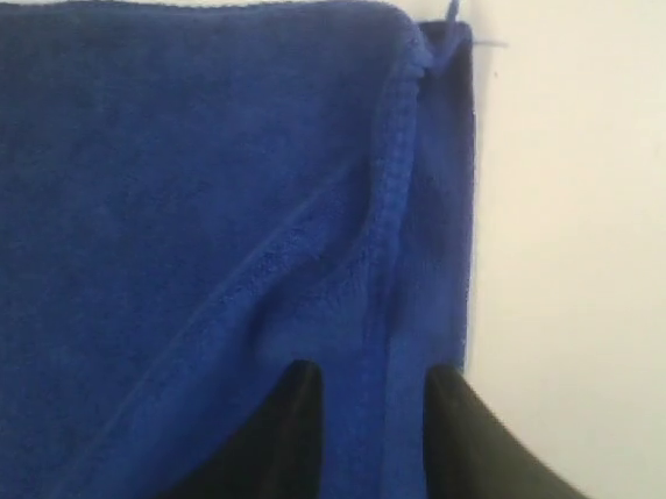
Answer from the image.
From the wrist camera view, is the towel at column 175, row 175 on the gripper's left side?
yes
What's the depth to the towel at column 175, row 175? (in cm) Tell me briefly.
Around 18.3 cm.
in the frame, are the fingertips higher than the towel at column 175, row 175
No.
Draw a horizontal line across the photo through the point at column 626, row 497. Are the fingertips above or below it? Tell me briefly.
The fingertips appear above the point at column 626, row 497 in the photo.
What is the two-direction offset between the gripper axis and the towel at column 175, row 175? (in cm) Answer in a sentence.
Move 6.1 cm left and 3.2 cm up.
